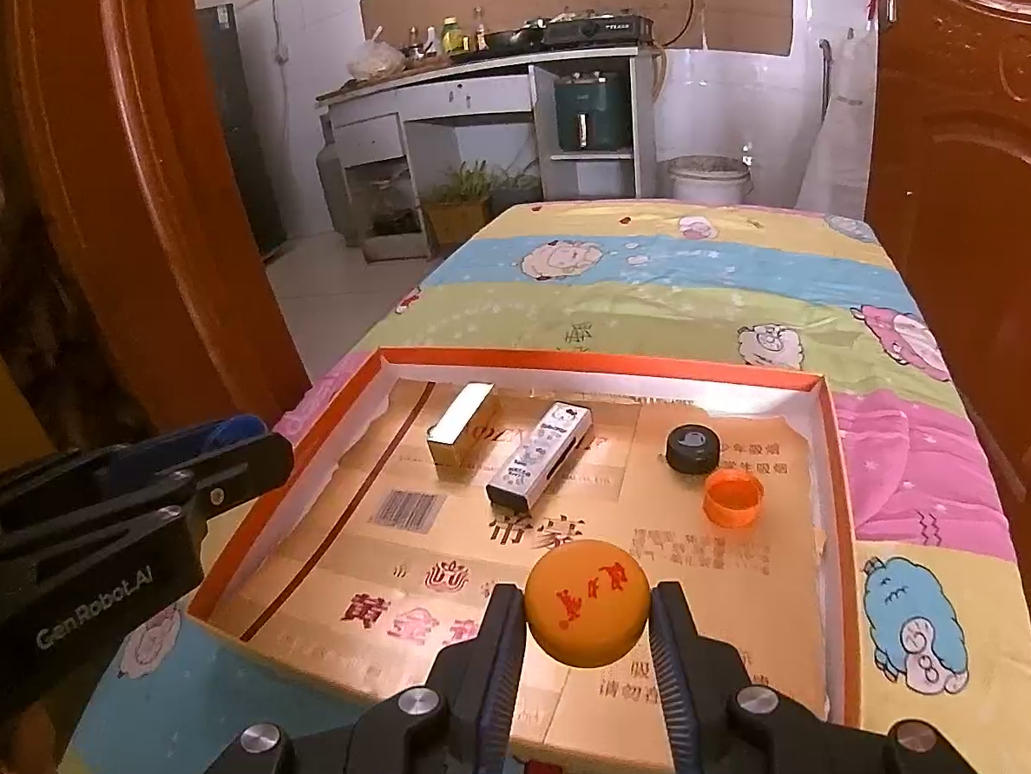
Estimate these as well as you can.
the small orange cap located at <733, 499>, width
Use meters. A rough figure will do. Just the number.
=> 0.03
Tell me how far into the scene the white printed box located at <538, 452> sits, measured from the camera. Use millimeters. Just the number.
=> 288
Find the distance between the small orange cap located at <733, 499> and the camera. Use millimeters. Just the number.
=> 264
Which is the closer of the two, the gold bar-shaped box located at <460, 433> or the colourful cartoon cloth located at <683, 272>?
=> gold bar-shaped box
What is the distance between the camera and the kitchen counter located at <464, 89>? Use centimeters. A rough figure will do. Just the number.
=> 141
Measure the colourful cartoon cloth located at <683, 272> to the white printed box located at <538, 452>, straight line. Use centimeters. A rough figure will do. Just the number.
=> 28
